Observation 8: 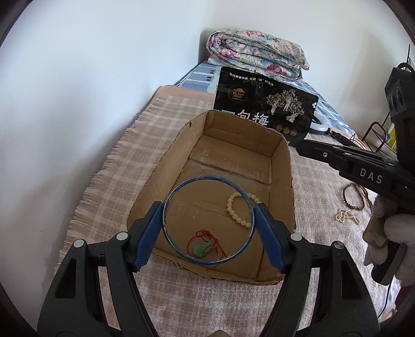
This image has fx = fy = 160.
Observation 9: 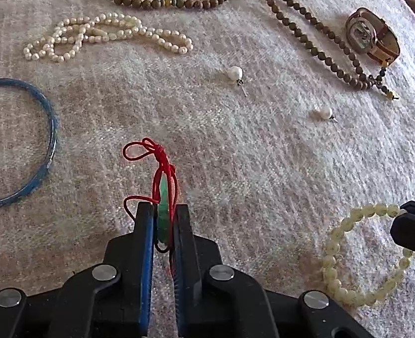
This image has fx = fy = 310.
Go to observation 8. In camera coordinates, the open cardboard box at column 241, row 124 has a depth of 29.5 cm.
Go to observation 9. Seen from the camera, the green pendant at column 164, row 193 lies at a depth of 12.6 cm.
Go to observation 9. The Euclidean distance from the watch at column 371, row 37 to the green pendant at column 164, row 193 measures 22.6 cm.
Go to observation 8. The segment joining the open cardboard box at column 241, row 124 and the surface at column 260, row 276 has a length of 25.7 cm.
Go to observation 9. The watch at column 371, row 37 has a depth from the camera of 22.4 cm.
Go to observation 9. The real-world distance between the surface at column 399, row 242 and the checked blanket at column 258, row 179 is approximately 8.9 cm.
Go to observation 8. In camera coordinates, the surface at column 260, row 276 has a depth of 15.3 cm.
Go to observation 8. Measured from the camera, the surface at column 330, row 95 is 128.4 cm away.
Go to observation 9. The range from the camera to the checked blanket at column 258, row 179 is 15.8 cm.
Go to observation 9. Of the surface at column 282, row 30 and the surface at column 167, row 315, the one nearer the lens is the surface at column 167, row 315.
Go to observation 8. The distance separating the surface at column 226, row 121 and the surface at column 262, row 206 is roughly 22.5 cm.
